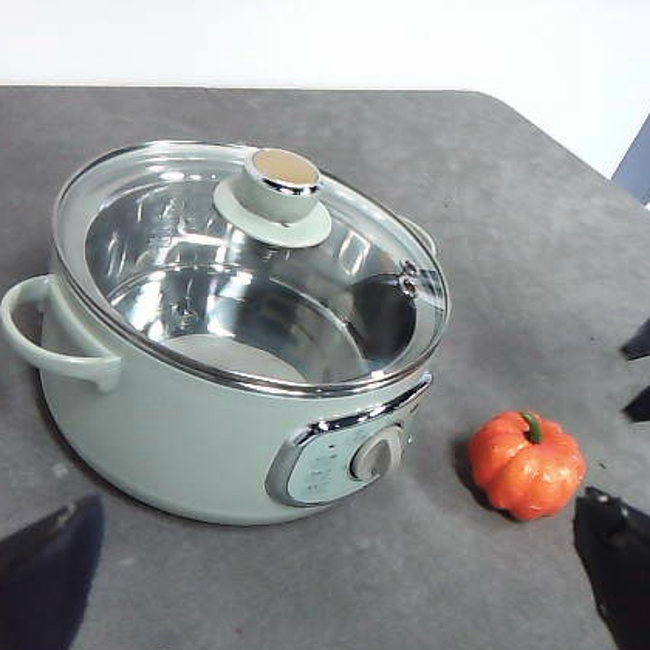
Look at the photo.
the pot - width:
9 inches
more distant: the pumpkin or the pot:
the pumpkin
